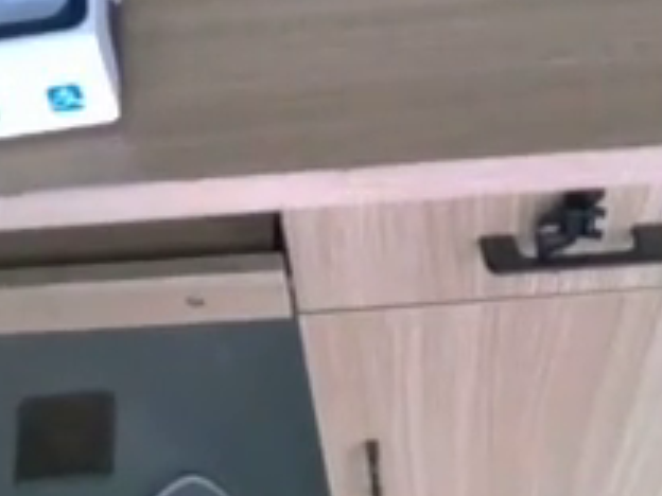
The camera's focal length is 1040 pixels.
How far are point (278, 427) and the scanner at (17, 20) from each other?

I get 774 millimeters.

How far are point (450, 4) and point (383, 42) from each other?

I get 49 millimeters.

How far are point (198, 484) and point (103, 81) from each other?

I get 750 millimeters.

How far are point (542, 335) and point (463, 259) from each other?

I get 116 millimeters.

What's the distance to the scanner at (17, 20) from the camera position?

Its depth is about 520 millimeters.

